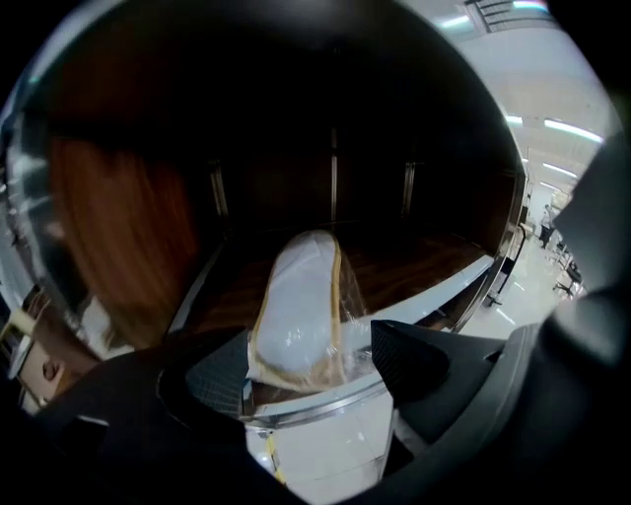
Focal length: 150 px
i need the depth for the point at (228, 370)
About 5.4 cm.
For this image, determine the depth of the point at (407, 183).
Approximately 48.0 cm.
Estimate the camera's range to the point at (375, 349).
It's 8.1 cm away.
